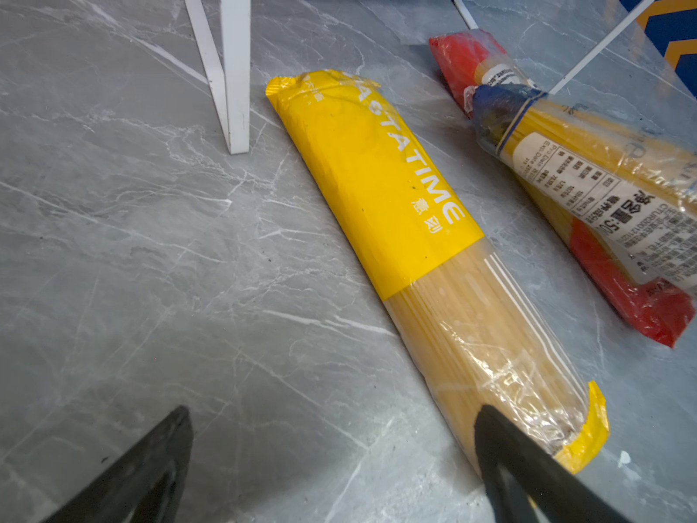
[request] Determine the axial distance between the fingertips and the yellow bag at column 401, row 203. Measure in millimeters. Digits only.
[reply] 109
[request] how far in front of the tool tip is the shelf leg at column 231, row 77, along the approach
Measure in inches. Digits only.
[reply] 4.0
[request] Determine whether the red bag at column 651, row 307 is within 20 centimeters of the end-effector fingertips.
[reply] No
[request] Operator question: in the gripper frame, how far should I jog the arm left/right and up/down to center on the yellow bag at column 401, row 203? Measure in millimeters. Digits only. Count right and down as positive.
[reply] [38, -35]
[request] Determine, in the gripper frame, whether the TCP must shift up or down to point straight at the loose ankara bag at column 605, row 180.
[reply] up
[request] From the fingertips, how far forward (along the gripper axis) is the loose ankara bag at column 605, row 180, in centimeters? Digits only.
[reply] 11.4
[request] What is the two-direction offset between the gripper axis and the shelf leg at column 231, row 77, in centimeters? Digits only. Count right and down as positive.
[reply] [-5.2, -9.6]
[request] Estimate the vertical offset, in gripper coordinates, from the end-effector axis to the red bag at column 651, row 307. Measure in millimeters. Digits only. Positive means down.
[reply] 39
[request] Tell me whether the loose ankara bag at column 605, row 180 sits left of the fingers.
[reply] No
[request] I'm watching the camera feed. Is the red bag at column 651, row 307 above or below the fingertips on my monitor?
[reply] Above
